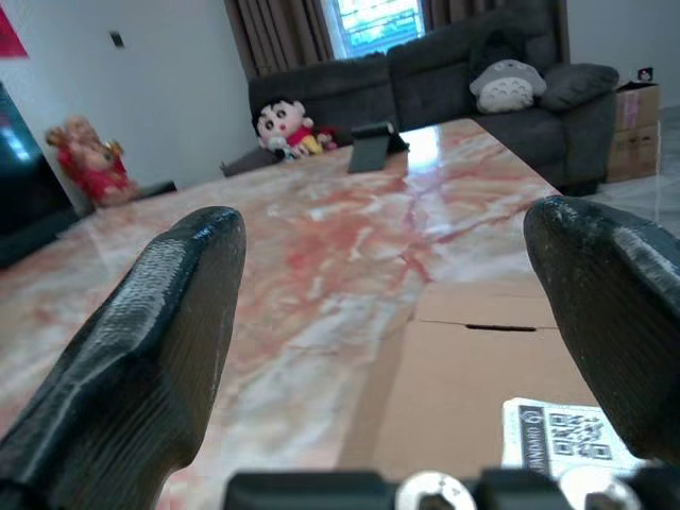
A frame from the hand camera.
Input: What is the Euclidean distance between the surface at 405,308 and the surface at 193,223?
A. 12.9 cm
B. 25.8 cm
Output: B
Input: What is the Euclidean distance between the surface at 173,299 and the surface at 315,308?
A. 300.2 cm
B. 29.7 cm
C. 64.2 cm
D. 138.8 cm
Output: B
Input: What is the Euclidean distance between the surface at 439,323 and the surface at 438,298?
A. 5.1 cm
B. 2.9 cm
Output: B
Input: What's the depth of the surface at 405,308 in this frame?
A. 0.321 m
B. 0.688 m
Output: A
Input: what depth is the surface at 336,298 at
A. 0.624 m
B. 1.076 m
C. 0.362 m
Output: C
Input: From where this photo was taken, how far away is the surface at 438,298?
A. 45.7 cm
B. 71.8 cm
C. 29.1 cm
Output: C
